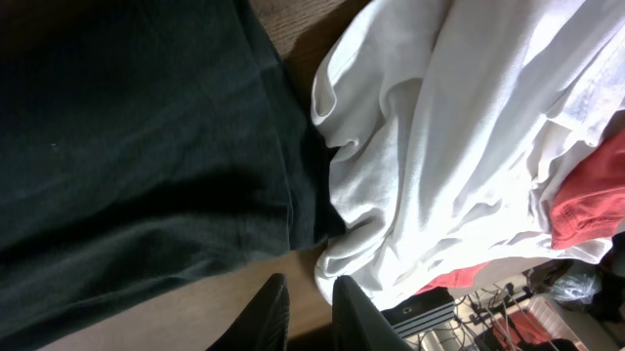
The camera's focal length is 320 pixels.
Prompt: Along the gripper's pointing direction, how far is the fingertip plane from the fabric at pixel [589, 204] in cm? Just the number.
Response: 13.7

Prompt: How far forward, along the gripper's axis, is the white cloth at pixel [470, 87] from the tips of the jaws in cm? Just the number.
Response: 5.1

Prompt: Alignment to the white cloth, two components please: lateral and vertical. I need it in cm. Just the number. Use signs: + is right and up.
Response: (6.0, 5.2)

Prompt: Is the fabric at pixel [589, 204] leftward or rightward of the gripper?
Response: right

